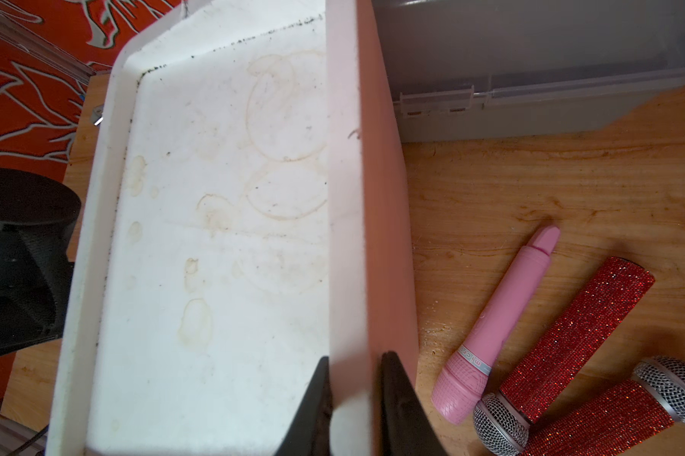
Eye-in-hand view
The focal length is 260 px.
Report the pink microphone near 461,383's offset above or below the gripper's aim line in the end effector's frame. down 18.3 cm
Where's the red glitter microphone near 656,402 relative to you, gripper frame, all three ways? right 27.3 cm, then down 15.8 cm, then forward 8.2 cm
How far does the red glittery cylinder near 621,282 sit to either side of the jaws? right 26.3 cm
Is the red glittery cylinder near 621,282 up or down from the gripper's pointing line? down
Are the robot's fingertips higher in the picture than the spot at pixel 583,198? no
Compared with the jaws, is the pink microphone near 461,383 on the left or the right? right
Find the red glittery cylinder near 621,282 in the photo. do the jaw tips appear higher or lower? lower
